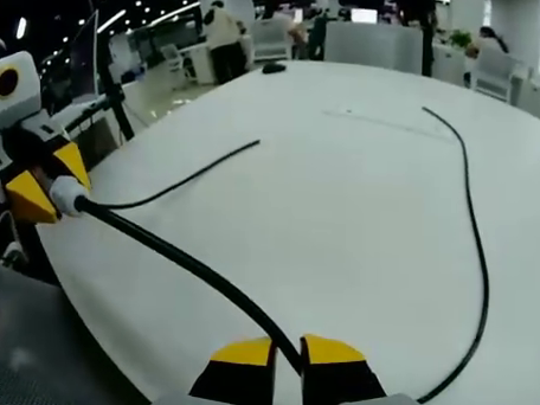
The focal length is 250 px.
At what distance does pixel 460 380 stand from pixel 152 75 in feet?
19.568

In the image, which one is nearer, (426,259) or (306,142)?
(426,259)

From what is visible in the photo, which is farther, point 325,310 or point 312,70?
point 312,70

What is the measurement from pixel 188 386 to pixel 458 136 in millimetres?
612

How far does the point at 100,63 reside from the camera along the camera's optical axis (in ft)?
1.651

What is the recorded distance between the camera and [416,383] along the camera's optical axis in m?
0.137

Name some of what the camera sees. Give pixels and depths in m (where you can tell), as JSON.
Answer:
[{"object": "gland", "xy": [66, 197], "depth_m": 0.114}, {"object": "mesh chair", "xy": [19, 385]}, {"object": "cable", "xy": [186, 265]}]

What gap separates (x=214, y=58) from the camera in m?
3.228

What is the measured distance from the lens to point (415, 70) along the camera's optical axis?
85.8 cm

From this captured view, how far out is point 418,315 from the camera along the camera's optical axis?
18.3 cm

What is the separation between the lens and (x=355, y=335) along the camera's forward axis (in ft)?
0.602

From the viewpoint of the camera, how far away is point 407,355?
158mm

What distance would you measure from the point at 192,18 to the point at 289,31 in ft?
11.688

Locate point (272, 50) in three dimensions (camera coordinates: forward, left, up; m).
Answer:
(2.694, -0.022, 1.887)

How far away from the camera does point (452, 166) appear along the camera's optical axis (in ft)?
1.108

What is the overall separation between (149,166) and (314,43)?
8.445ft

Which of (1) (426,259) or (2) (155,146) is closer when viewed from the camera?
(1) (426,259)

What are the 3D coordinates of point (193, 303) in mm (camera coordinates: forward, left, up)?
(229, 78, -101)
